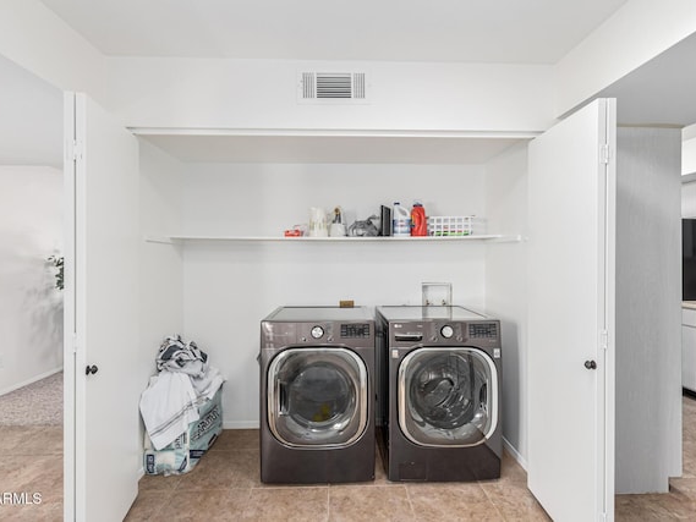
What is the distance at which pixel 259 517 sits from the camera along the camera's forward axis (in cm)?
211

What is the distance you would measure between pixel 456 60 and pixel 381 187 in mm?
1116

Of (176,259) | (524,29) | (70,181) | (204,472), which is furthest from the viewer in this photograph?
(176,259)

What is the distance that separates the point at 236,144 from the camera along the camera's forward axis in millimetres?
2536

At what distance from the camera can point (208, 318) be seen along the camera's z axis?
3141mm

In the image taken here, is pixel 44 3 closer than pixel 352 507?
Yes

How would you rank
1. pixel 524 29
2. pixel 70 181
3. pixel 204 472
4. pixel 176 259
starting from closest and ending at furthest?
1. pixel 70 181
2. pixel 524 29
3. pixel 204 472
4. pixel 176 259

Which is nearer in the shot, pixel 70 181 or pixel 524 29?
pixel 70 181

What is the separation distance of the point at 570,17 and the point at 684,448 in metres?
3.09

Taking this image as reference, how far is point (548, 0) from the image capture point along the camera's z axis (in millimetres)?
1724

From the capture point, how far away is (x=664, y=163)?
2219 millimetres

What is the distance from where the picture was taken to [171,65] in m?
2.23

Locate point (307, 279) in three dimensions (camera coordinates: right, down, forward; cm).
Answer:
(-32, 15, 317)

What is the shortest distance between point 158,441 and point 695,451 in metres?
3.68

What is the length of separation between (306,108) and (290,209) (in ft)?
3.40

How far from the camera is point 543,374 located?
6.95 feet

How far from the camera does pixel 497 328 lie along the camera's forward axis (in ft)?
7.88

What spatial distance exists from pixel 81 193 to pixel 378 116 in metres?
1.52

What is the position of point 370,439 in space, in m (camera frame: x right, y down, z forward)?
(0.13, 1.07, 2.39)

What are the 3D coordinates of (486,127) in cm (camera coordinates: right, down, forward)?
(79, -76, 229)

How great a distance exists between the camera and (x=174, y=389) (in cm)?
246

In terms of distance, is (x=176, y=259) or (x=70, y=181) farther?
(x=176, y=259)

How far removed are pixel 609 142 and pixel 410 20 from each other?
104 cm
